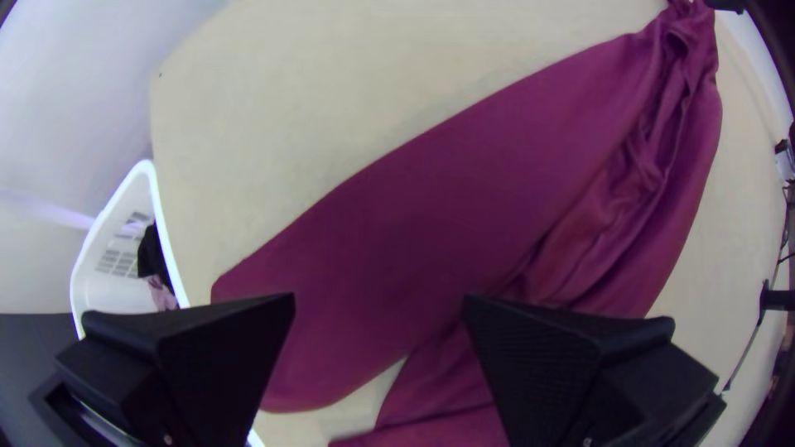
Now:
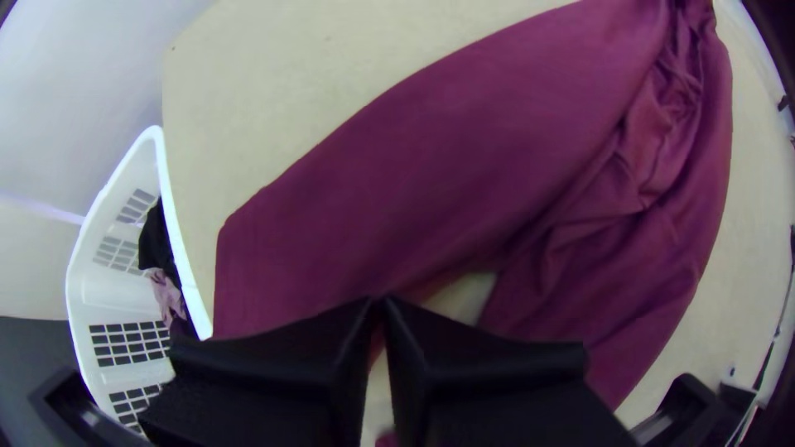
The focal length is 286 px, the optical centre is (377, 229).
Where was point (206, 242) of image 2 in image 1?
[202, 291]
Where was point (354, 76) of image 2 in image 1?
[318, 156]
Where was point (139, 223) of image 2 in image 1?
[137, 238]
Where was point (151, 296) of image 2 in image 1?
[149, 298]
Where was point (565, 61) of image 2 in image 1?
[513, 160]
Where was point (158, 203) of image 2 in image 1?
[154, 222]
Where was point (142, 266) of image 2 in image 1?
[140, 273]
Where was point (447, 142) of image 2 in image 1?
[383, 249]
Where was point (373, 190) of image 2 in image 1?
[325, 281]
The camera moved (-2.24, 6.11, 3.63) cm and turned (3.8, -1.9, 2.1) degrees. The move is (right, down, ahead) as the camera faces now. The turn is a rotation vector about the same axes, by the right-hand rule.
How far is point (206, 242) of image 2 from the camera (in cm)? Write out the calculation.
Match in image 1: (202, 291)
Lens distortion: too large to triangulate
Estimated depth ≈ 17.1 cm
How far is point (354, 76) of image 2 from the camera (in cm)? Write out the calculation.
Match in image 1: (318, 156)
Lens distortion: too large to triangulate
Estimated depth ≈ 16.6 cm
